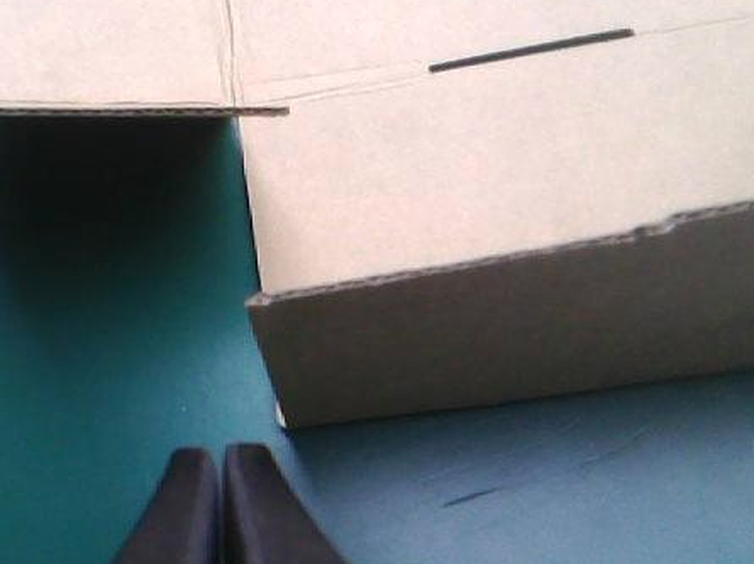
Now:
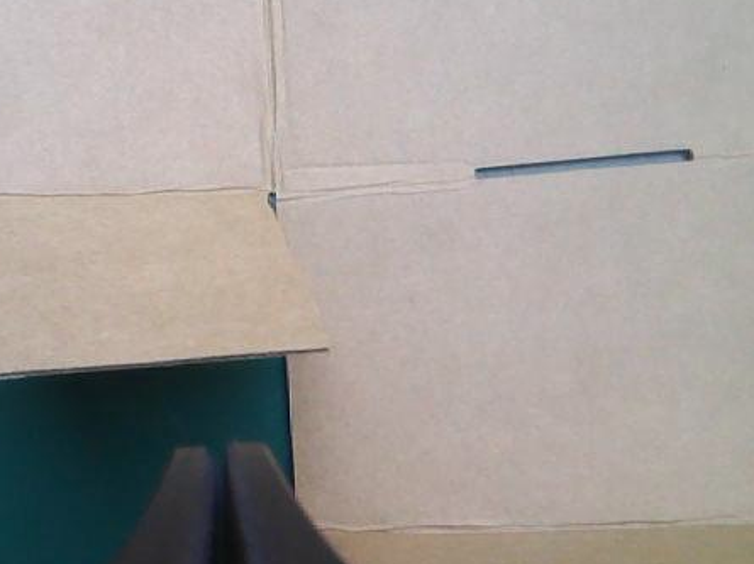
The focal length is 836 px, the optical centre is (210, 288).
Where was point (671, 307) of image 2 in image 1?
[641, 161]
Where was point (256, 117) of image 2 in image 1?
[215, 45]
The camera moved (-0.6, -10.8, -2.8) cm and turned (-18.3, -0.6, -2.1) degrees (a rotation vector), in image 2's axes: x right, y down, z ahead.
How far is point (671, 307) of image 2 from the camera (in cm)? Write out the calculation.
In image 1: (641, 161)
Lens distortion: small
With the camera's turn undone = (641, 161) rotated by (18.3, 0.6, 2.1) degrees = (709, -120)
Disparity in y = -120 - 307 = -427 px
Pixels from centre = -120 - 288 = -408 px
Depth = (focal length * move down - pixels from centre * move ahead) / disparity = (836 * (-10.8) - (-408) * (-2.8)) / (-427) = (-9028.8 - 1142.4) / (-427) = -10171.2 / (-427) = 23.8 cm
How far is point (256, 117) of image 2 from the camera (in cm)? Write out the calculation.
In image 1: (215, 45)
Lens distortion: small
With the camera's turn undone = (215, 45) rotated by (18.3, 0.6, 2.1) degrees = (241, -286)
Disparity in y = -286 - 117 = -403 px
Pixels from centre = -286 - 288 = -574 px
Depth = (focal length * move down - pixels from centre * move ahead) / disparity = (836 * (-10.8) - (-574) * (-2.8)) / (-403) = (-9028.8 - 1607.2) / (-403) = -10636 / (-403) = 26.4 cm
